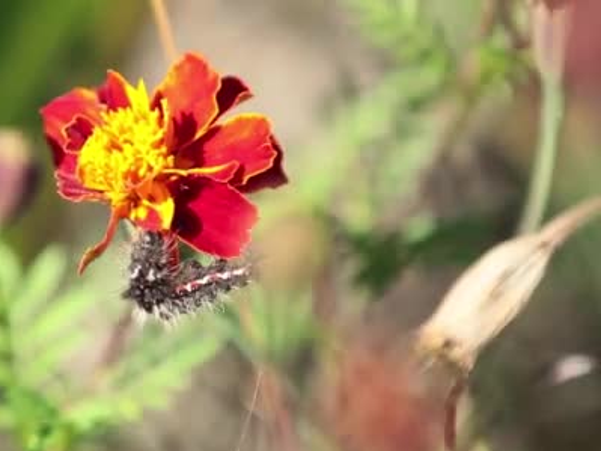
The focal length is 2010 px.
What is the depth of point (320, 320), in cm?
46.0
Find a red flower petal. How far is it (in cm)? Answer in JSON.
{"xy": [189, 98], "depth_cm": 34.6}
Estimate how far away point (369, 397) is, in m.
0.408
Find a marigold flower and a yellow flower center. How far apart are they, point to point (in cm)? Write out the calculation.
Marigold flower: pixel (164, 156), depth ~ 34.2 cm
Yellow flower center: pixel (130, 157), depth ~ 33.9 cm
Offset across the image ~ 0.6 cm
Depth offset = 34.2 - 33.9 = 0.3 cm
Straight-line distance = sqrt(offset across the image**2 + depth offset**2) = sqrt(0.6**2 + 0.3**2) = 0.7 cm
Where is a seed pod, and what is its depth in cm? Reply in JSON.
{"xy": [2, 177], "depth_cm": 36.1}
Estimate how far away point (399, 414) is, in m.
0.403
